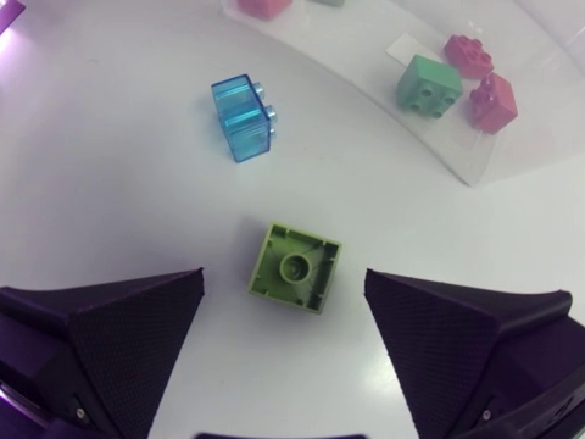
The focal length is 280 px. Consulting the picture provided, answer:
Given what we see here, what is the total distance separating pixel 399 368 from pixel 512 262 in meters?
0.131

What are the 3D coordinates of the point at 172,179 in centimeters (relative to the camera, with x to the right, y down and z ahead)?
(-6.4, -2.1, 13.8)

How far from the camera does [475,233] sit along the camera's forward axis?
0.476 ft

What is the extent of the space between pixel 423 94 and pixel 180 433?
23.3 cm

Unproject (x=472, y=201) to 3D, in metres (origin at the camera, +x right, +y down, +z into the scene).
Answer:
(0.114, -0.010, 0.149)

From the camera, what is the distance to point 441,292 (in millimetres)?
64

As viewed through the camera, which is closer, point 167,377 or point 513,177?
point 167,377

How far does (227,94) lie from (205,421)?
0.544 ft

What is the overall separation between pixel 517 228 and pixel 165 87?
0.258 metres

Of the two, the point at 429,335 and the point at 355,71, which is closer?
the point at 429,335

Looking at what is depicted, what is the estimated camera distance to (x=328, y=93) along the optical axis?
0.156m

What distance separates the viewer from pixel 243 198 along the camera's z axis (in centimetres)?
13.9

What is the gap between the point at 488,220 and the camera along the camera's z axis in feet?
0.485

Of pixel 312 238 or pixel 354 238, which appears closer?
pixel 312 238

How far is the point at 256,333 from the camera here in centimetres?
12.6

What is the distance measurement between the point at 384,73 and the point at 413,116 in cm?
3.7

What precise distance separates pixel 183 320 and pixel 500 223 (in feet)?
0.625

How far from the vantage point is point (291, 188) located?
0.465 ft

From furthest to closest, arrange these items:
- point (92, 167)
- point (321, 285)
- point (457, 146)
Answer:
point (457, 146), point (92, 167), point (321, 285)

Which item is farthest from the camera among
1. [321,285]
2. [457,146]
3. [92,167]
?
[457,146]

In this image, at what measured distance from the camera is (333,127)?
15.1 centimetres

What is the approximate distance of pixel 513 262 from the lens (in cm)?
14.4

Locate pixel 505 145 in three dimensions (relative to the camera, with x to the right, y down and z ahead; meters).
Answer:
(0.163, -0.054, 0.160)
